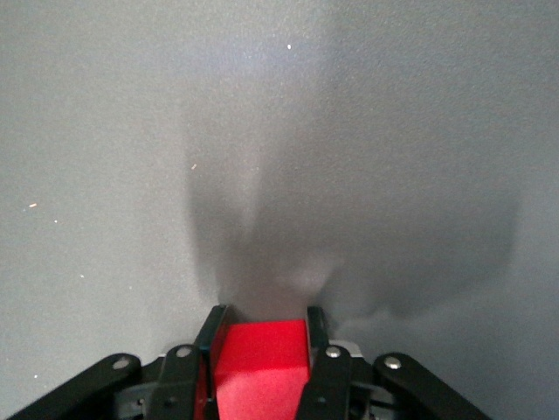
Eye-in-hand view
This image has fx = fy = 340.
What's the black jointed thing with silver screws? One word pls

Gripper

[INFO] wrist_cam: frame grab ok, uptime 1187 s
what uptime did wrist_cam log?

The wrist_cam log shows an uptime of 1187 s.

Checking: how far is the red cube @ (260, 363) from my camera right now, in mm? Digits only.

122

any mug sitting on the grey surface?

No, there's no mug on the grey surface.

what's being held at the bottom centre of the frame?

A red block

